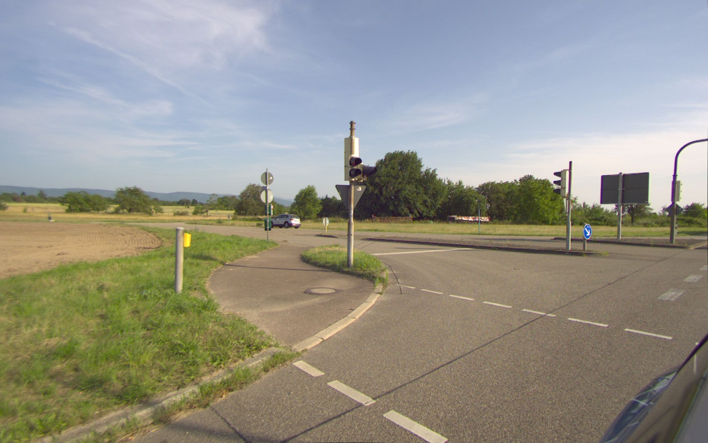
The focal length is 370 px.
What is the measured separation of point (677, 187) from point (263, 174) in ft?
72.7

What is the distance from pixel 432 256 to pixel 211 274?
26.1ft

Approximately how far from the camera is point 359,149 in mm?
9879

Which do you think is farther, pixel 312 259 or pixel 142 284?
pixel 312 259

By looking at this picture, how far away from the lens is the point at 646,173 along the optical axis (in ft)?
69.5

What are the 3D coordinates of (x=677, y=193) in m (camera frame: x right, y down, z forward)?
(17.96, -1.27, 20.03)

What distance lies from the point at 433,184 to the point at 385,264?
2770 inches

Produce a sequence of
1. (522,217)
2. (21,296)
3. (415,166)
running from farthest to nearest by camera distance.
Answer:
(415,166) → (522,217) → (21,296)

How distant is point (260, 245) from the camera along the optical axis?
15.3 metres

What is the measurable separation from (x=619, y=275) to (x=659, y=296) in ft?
8.62

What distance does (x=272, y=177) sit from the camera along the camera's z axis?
17.3 metres

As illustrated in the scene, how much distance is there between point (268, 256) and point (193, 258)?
129 inches

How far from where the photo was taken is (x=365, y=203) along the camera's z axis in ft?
255

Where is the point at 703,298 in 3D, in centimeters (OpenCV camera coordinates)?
(644, 143, 667)

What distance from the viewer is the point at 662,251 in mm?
15691

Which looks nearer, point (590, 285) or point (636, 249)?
point (590, 285)

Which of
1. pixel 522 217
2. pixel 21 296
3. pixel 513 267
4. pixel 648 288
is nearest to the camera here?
pixel 21 296

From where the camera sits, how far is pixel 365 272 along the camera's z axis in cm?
883

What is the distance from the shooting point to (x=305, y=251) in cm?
1317

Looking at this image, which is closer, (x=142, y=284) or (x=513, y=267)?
(x=142, y=284)

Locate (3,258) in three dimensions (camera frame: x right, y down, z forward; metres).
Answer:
(-12.83, 1.48, 13.58)

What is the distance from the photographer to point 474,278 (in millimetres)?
8649

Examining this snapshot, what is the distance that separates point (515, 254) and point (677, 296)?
293 inches
